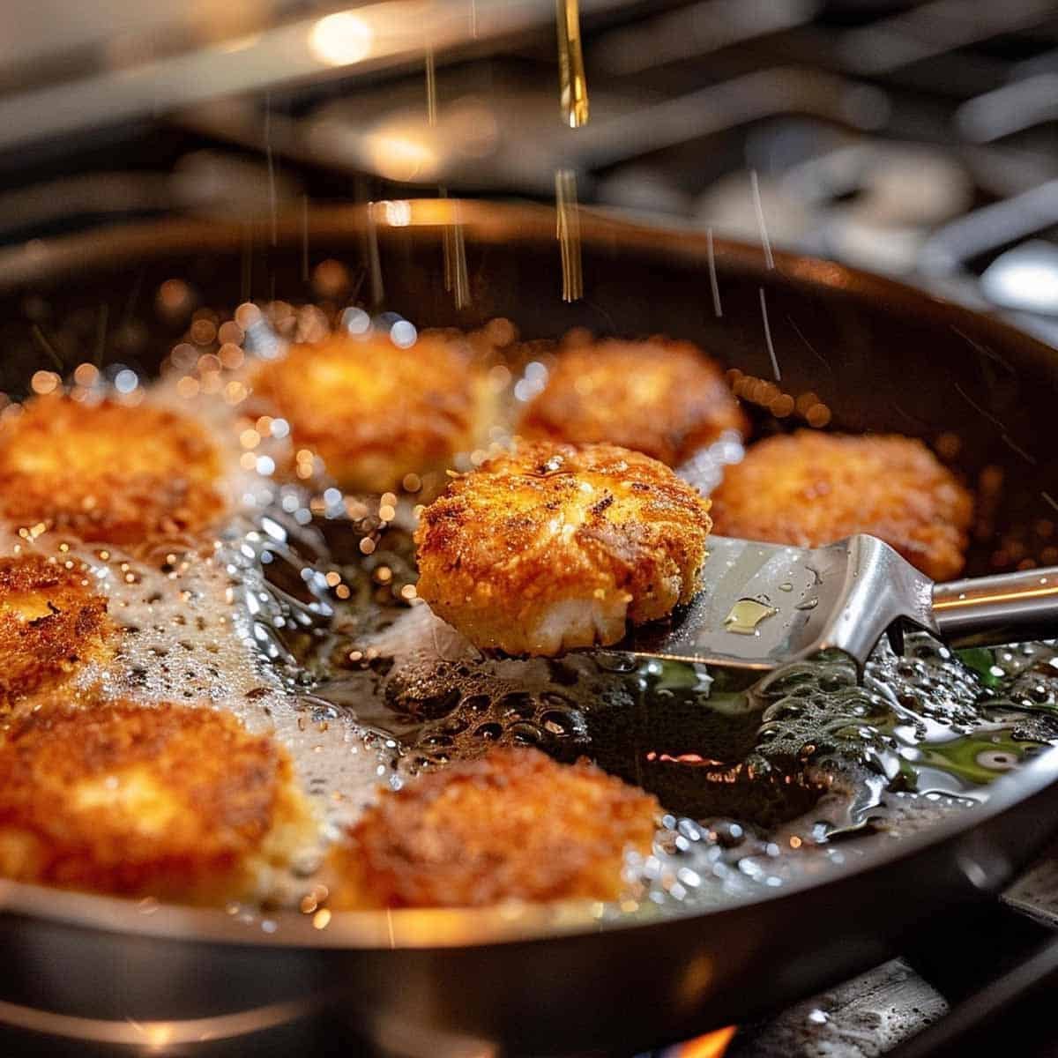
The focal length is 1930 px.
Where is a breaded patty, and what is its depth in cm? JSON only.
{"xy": [496, 835], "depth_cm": 38.7}
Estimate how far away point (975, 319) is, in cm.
55.7
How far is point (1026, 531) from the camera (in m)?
0.535
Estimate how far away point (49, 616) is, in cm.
46.5
